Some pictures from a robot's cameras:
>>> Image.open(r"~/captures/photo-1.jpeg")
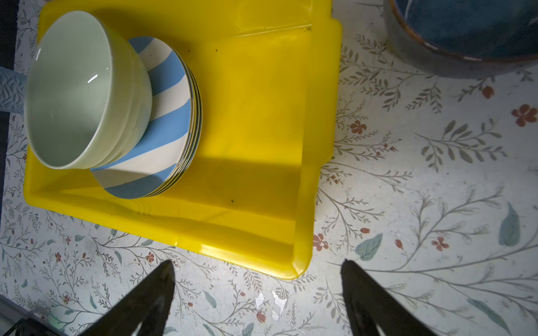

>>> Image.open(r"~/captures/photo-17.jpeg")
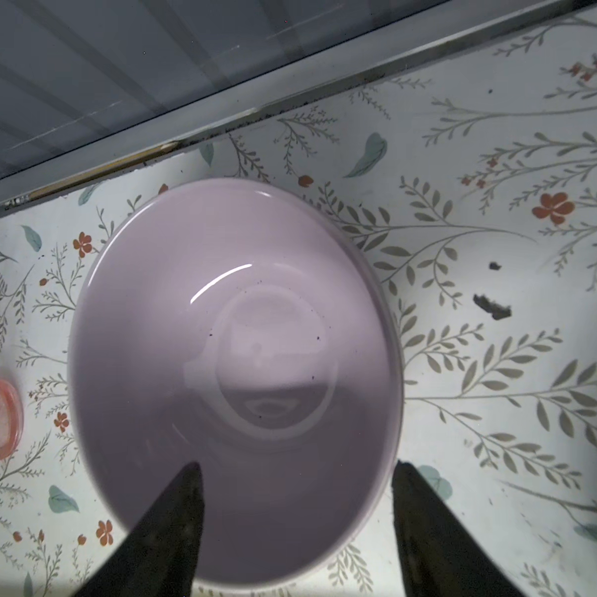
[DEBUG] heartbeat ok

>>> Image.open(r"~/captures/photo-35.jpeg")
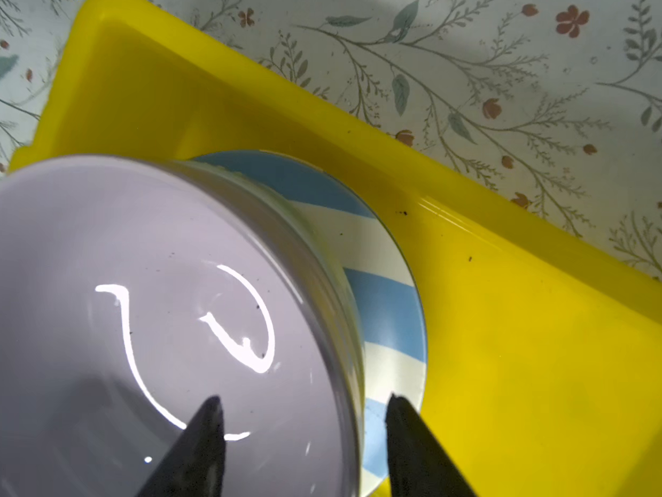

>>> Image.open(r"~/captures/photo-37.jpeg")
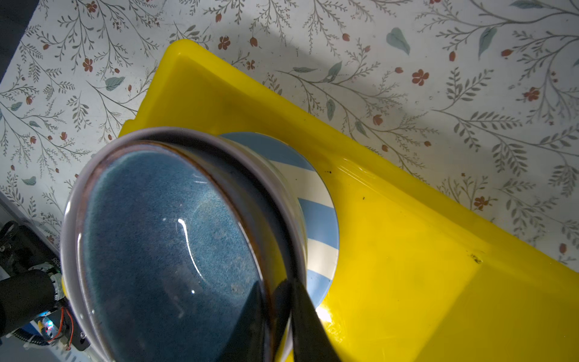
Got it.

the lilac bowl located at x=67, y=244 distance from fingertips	5.1 inches.
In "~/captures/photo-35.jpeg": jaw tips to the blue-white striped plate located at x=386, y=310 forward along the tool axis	3.3 inches.
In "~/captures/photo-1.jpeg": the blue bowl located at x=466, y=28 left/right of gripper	Right.
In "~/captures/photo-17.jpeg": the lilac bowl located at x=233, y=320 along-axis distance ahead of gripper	4.6 inches.
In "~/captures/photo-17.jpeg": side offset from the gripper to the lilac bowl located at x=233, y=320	Left by 1.5 inches.
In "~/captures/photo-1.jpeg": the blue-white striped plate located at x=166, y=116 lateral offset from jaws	Left by 4.5 inches.
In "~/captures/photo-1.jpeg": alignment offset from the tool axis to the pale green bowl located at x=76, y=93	Left by 9.7 inches, up by 2.0 inches.
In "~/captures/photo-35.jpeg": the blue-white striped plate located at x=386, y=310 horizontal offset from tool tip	Right by 1.7 inches.
